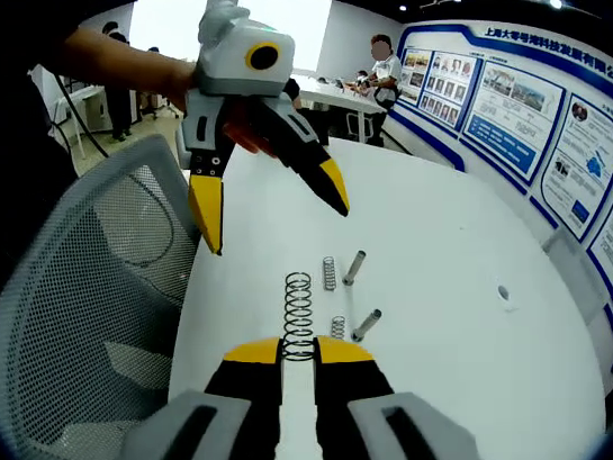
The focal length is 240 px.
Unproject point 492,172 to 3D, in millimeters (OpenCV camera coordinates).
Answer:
(1983, -600, 1907)

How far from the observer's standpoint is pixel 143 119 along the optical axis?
115.31 inches

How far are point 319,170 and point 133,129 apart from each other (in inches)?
146.94

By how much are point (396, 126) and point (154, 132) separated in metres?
4.002

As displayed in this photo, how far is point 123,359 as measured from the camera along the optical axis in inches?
6.61

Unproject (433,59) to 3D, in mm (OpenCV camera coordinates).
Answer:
(2007, -2645, 2584)

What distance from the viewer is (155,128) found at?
265.0cm

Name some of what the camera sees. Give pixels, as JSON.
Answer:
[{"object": "mesh chair", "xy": [82, 319]}]

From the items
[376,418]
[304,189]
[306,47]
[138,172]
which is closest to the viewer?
[376,418]

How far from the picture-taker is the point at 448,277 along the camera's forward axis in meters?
0.383

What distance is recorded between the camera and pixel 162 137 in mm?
277

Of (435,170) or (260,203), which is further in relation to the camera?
(435,170)

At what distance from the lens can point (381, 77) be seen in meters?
2.237

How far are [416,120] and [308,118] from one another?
345.9cm

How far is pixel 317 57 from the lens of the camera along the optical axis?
3624 mm

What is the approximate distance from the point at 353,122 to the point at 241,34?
244.5 centimetres

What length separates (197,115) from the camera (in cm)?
14.9

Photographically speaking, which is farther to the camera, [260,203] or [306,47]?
[306,47]
